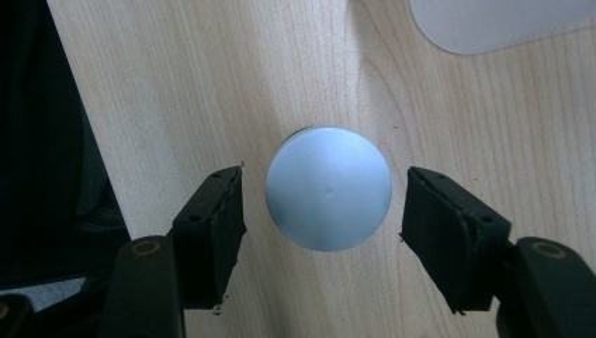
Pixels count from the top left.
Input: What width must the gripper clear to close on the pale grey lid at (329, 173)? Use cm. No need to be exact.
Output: ~4 centimeters
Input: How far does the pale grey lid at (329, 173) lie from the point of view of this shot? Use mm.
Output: ~94 millimeters
